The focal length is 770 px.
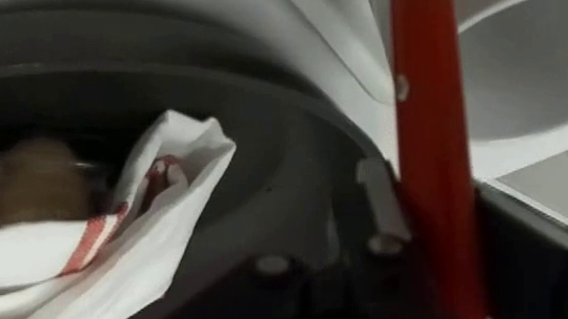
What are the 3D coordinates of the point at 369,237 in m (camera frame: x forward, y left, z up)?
(0.133, -0.015, -0.013)

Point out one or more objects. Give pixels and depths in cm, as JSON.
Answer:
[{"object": "spoon", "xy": [426, 52], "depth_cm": 15.3}]

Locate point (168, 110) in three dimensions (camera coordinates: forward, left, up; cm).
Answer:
(37.8, 5.7, 2.4)

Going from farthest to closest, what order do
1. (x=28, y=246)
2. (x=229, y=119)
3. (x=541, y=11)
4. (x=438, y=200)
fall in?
(x=229, y=119) > (x=28, y=246) > (x=541, y=11) > (x=438, y=200)

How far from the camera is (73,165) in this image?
36.2 centimetres

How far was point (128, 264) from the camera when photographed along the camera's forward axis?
36.3 cm

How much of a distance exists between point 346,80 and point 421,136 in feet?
0.78

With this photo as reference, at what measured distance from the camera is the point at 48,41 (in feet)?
0.89

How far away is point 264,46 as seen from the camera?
1.128 feet

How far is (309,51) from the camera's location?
36.2cm

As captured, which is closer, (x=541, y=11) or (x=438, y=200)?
(x=438, y=200)

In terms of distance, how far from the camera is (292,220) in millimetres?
475

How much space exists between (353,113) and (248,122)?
0.186 feet

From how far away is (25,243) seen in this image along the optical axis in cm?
31.4

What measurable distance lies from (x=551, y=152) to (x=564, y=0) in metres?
0.28

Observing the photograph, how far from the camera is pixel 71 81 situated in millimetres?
344

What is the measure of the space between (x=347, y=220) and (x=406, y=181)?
0.01 meters
